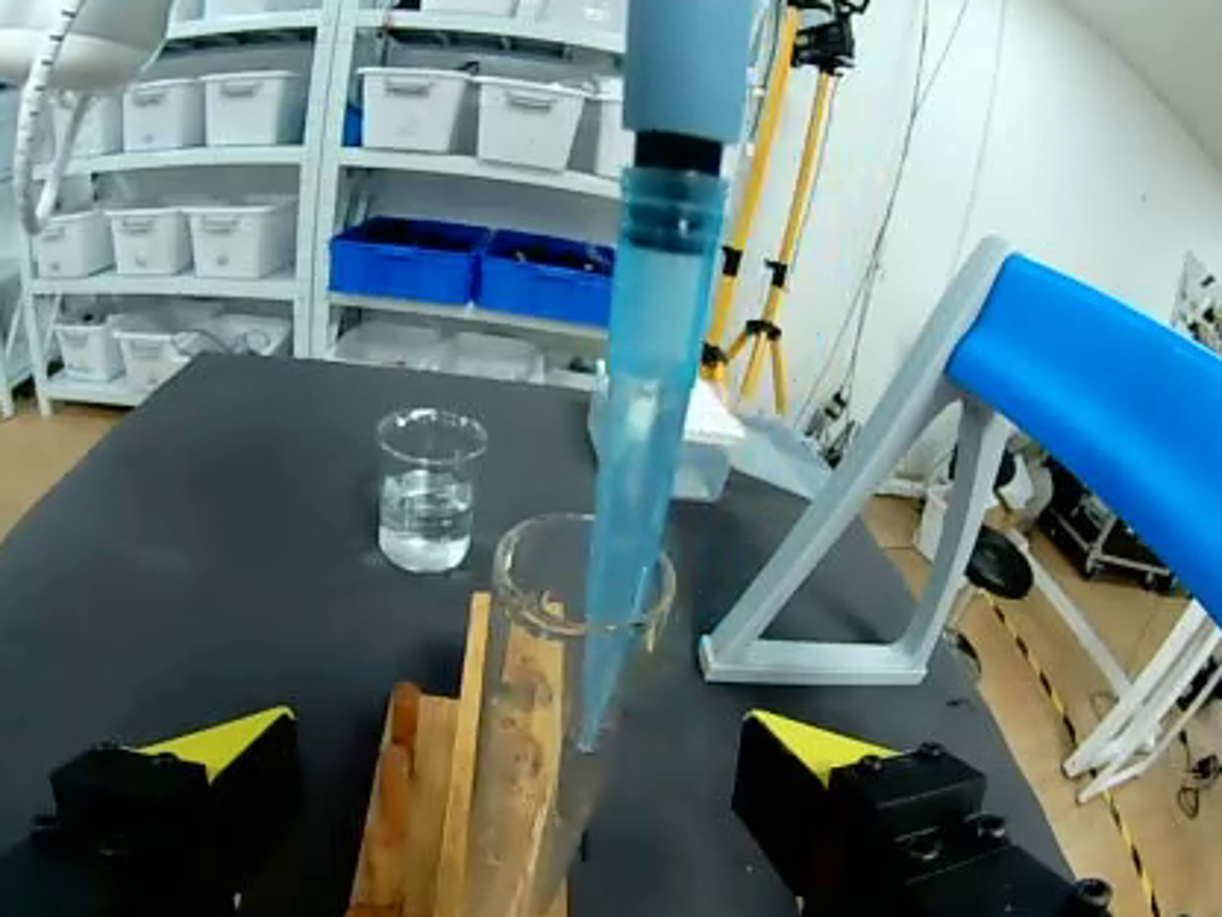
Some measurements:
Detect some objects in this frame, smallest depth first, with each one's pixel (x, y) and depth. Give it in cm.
glass beaker: [430, 457], 37.0 cm
white storage bin: [415, 110], 137.6 cm
white storage bin: [530, 124], 138.4 cm
white storage bin: [160, 113], 139.2 cm
white storage bin: [251, 107], 140.8 cm
white metal shelf: [583, 183], 150.7 cm
white storage bin: [80, 245], 154.5 cm
blue plastic bin: [380, 257], 158.4 cm
white storage bin: [145, 242], 158.7 cm
white storage bin: [248, 239], 159.4 cm
blue plastic bin: [562, 280], 161.6 cm
white storage bin: [89, 351], 181.8 cm
white storage bin: [471, 354], 209.1 cm

